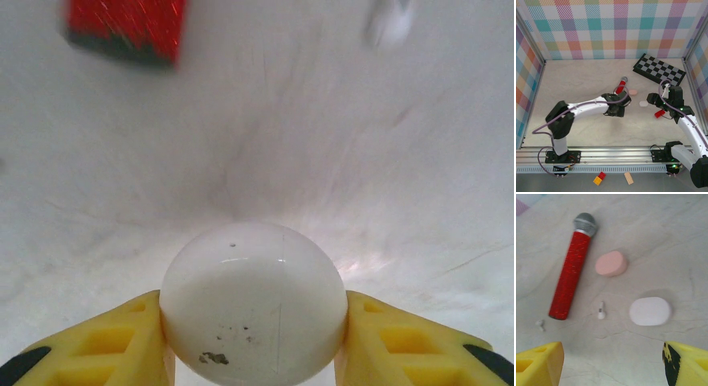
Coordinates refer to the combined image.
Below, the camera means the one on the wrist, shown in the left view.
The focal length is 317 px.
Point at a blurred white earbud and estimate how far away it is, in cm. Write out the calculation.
Pixel: (391, 20)
Endpoints: (365, 25), (411, 25)
Apparent size = 411 − 365 = 46 px
Physical size ≈ 2.1 cm
Distance from the camera = focal length × physical size / apparent size = 317 × 2.1 / 46 = 14.5 cm
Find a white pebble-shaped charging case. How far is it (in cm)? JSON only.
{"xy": [253, 301], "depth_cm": 7.3}
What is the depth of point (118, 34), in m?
0.10
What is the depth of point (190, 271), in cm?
7.4
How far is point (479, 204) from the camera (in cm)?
15.4
